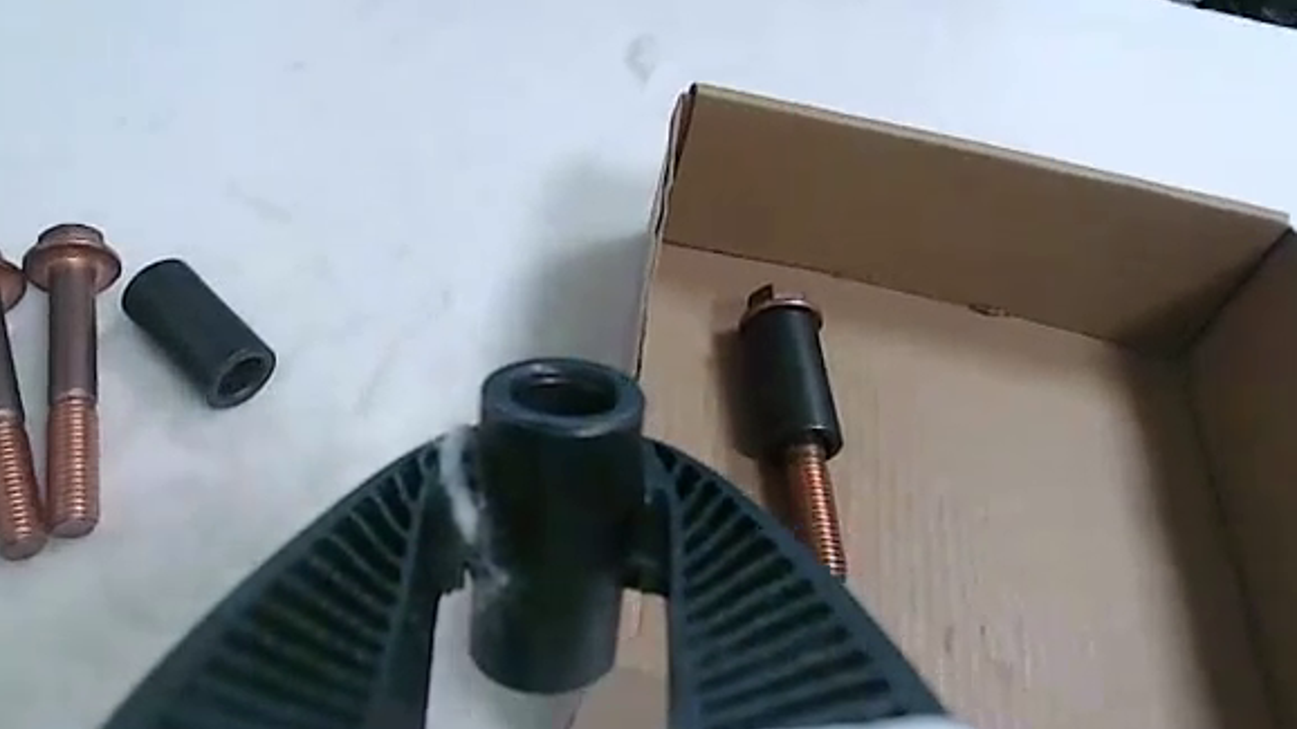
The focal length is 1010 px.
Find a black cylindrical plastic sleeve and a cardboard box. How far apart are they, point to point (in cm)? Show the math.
Black cylindrical plastic sleeve: pixel (167, 301), depth ≈ 24.7 cm
Cardboard box: pixel (1060, 346), depth ≈ 31.1 cm
Difference across the image ≈ 24.7 cm
Depth difference = 31.1 - 24.7 = 6.4 cm
Distance = √(difference across the image² + depth difference²) = √(24.7² + 6.4²) = 25.5 cm
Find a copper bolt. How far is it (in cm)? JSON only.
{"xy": [72, 263], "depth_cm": 25.5}
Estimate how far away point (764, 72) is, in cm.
37.2
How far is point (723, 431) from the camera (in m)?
0.269
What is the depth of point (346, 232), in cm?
28.6
